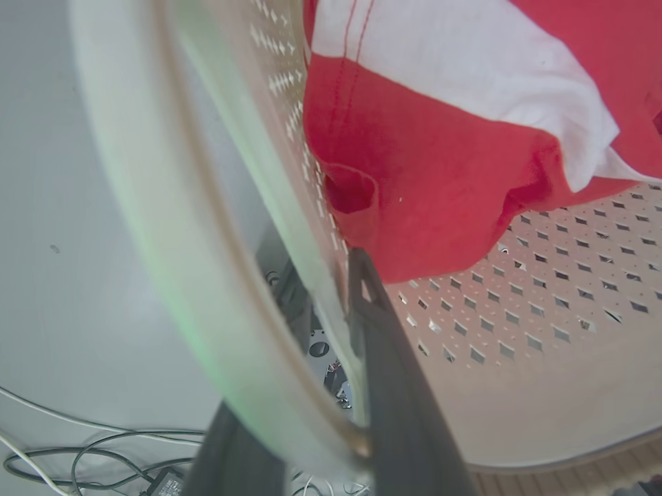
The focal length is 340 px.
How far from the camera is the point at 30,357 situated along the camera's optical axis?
54.6 cm

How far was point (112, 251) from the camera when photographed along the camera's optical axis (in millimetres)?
502

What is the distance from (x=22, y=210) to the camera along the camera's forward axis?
1.498 feet

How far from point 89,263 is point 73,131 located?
193 millimetres

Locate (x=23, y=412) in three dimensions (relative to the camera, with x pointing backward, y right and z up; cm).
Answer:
(-56.2, -51.8, -27.9)

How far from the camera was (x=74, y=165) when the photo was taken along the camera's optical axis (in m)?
0.442

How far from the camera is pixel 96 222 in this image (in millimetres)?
480

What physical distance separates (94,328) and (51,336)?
0.222 ft

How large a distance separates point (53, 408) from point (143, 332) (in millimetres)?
236

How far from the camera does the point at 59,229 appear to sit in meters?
0.476

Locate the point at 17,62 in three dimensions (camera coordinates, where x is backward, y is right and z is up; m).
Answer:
(-0.381, -0.371, 0.219)

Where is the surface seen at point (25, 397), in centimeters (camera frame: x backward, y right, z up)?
(-57.3, -52.2, -25.6)

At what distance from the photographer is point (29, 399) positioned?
57.6 cm

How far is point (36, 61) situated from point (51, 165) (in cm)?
12.6

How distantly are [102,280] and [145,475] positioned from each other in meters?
0.399

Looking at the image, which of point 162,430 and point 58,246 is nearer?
point 58,246

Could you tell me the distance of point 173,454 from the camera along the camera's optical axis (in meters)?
0.630

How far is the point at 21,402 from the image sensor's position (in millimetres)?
556

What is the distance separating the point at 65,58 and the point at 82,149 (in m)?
0.108
